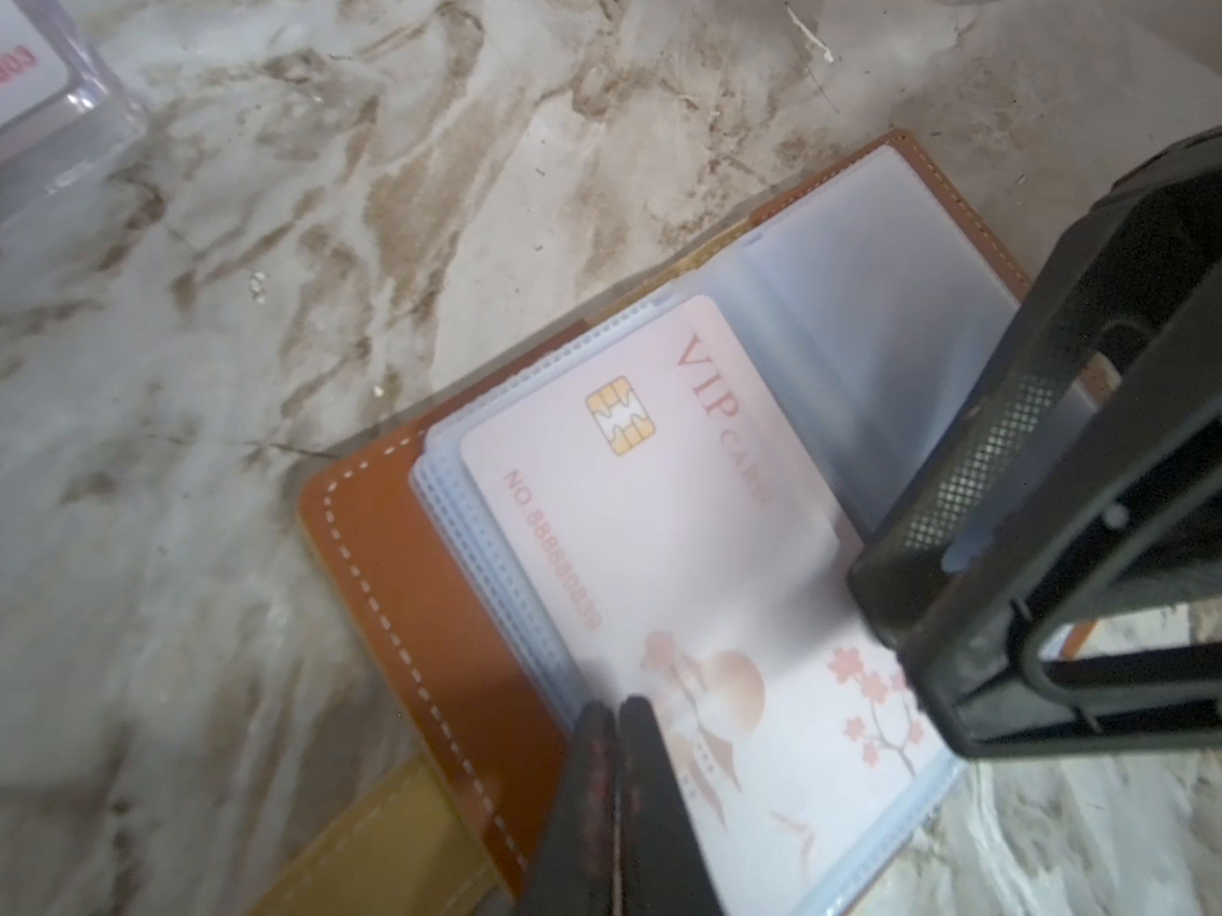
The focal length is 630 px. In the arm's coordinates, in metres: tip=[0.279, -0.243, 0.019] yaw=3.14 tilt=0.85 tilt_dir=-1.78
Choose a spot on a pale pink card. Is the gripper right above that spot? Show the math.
Pale pink card: pixel (661, 494)
Going straight down, the gripper lands at: (593, 739)
Error right in the image ≈ 0.009 m
Error up in the image ≈ 0.036 m
Image right, in the arm's axes = (cos(yaw), sin(yaw)) = (cos(3.14), sin(3.14)) = (-1.000, 0.002)
Image up, in the arm's axes = (-sin(yaw), cos(yaw)) = (-0.002, -1.000)
Move = error right × image right + error up × image up = 0.009 × (-1.000, 0.002) + 0.036 × (-0.002, -1.000) = (-0.009, -0.036) m
Goal = tip + move = (0.279, -0.243) + (-0.009, -0.036) = (0.270, -0.279) m
Distance to move = √((-0.009)² + (-0.036)²) = 0.037 m
Lined up (within 0.02 m)? 0.037 ≥ 0.02, so no
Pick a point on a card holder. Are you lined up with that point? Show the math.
Card holder: pixel (398, 572)
Going straight down, the gripper lands at: (593, 739)
Error right in the image ≈ -0.033 m
Error up in the image ≈ 0.024 m
Image right, in the arm's axes = (cos(yaw), sin(yaw)) = (cos(3.14), sin(3.14)) = (-1.000, 0.002)
Image up, in the arm's axes = (-sin(yaw), cos(yaw)) = (-0.002, -1.000)
Move = error right × image right + error up × image up = -0.033 × (-1.000, 0.002) + 0.024 × (-0.002, -1.000) = (0.033, -0.024) m
Goal = tip + move = (0.279, -0.243) + (0.033, -0.024) = (0.312, -0.267) m
Distance to move = √(0.033² + (-0.024)²) = 0.041 m
Lined up (within 0.02 m)? 0.041 ≥ 0.02, so no
